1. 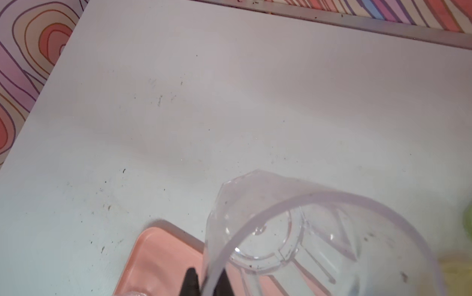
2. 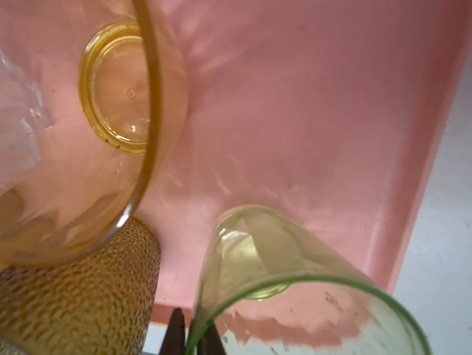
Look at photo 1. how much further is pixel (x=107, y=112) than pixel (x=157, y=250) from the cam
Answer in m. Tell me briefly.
by 0.084m

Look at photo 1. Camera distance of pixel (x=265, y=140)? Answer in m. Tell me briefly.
I'd estimate 0.406m.

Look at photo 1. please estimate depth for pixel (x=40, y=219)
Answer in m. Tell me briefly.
The depth is 0.446m.

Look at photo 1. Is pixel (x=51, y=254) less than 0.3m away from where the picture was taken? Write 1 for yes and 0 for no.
0

